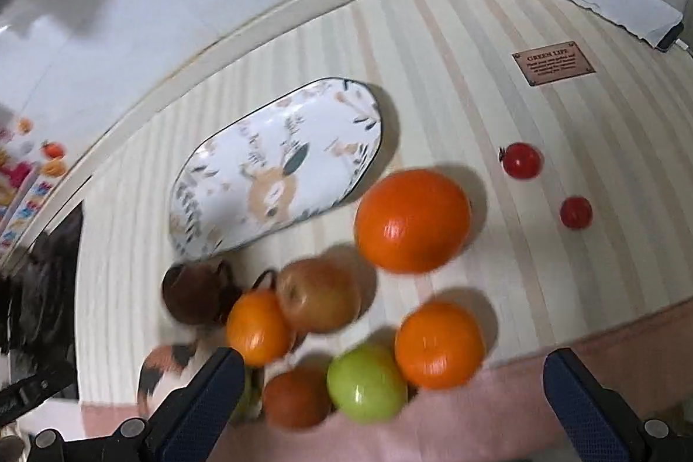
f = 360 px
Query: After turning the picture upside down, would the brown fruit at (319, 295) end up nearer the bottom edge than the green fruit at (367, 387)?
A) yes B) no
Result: A
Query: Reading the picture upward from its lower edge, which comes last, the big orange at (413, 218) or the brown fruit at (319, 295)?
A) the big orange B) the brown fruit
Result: A
